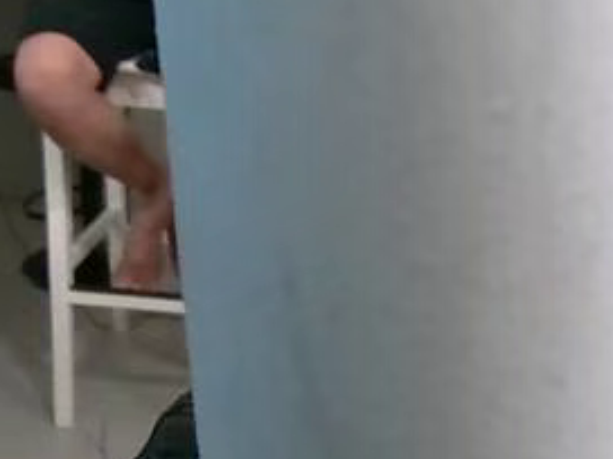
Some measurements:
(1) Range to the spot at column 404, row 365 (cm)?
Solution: approximately 5.1 centimeters
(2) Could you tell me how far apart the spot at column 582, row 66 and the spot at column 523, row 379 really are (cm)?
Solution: approximately 1.8 centimeters
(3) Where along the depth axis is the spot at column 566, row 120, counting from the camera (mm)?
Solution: approximately 51 millimeters
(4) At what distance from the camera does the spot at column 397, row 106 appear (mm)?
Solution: approximately 51 millimeters
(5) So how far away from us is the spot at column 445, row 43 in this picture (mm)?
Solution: approximately 50 millimeters
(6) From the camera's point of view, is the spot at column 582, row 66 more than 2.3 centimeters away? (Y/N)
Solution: Y
